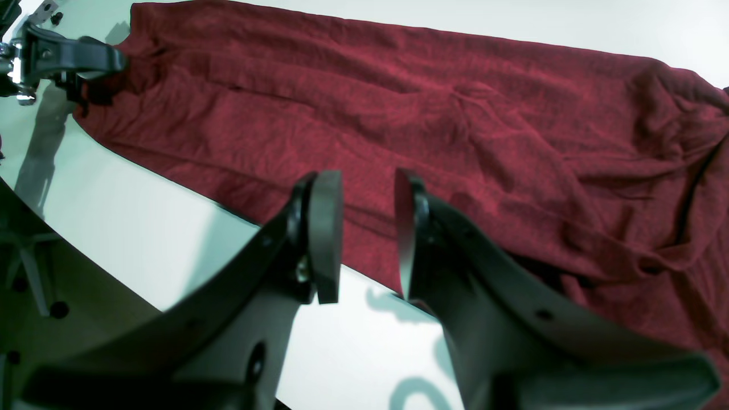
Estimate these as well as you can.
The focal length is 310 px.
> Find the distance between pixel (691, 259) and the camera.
172 millimeters
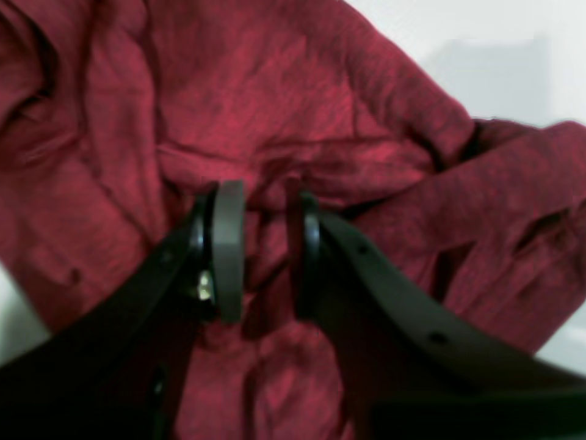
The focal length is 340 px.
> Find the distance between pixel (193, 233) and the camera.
86 millimeters
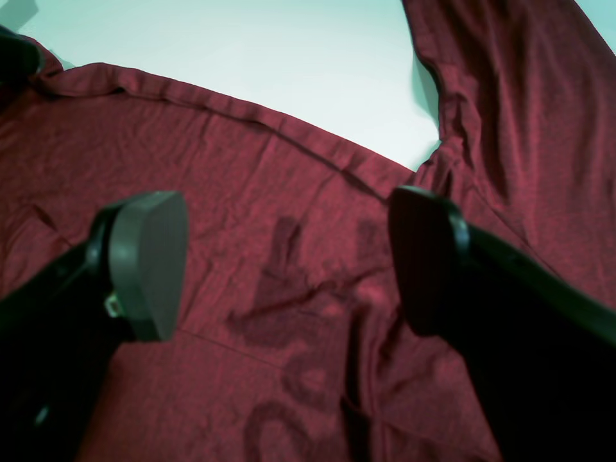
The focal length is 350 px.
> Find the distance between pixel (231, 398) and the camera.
231 millimeters
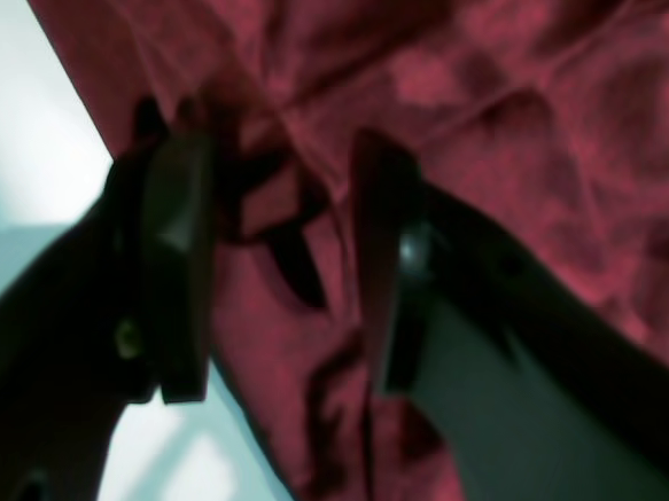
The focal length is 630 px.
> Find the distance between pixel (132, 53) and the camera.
127 millimeters
